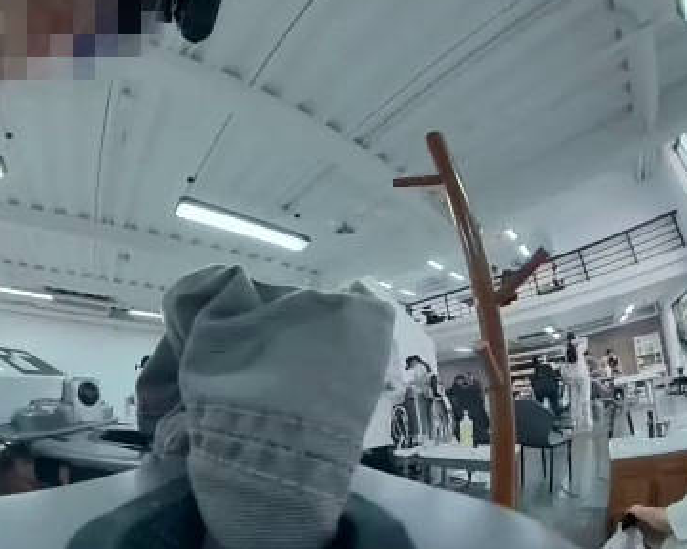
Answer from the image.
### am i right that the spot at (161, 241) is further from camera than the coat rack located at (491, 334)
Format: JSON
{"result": true}

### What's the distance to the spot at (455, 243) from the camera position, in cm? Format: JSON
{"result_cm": 324.7}

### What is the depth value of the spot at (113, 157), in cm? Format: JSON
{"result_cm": 157.2}

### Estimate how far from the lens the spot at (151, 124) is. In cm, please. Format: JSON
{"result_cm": 146.1}

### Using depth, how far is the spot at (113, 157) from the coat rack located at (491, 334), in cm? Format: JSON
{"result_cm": 235.3}

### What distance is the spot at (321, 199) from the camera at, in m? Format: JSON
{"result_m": 2.547}

